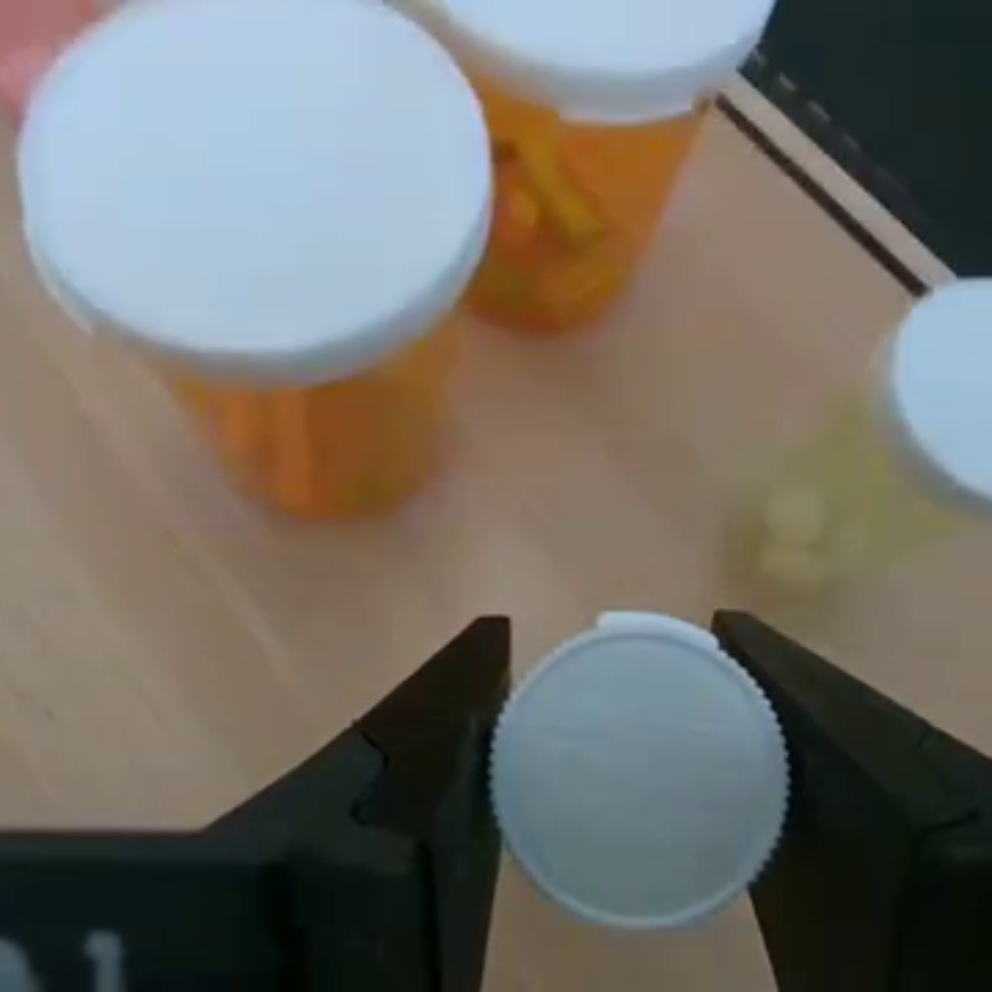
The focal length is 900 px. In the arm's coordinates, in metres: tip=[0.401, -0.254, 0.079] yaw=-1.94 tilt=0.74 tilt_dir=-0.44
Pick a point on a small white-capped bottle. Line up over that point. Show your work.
Small white-capped bottle: pixel (640, 767)
Going straight down, the gripper lands at: (613, 652)
Gap right in the picture ≈ -0.001 m
Gap up in the picture ≈ -0.016 m
Picture right, in the arm's axes = (cos(yaw), sin(yaw)) = (cos(-1.94), sin(-1.94)) = (-0.361, -0.933)
Picture up, in the arm's axes = (-sin(yaw), cos(yaw)) = (0.933, -0.361)
Move = gap right × picture right + gap up × picture up = -0.001 × (-0.361, -0.933) + (-0.016) × (0.933, -0.361) = (-0.015, 0.007) m
Target = tip + move = (0.401, -0.254) + (-0.015, 0.007) = (0.386, -0.247) m
Length of the move = √((-0.015)² + 0.007²) = 0.017 m
Lined up before the move (within 0.02 m)? 0.017 < 0.02, so yes
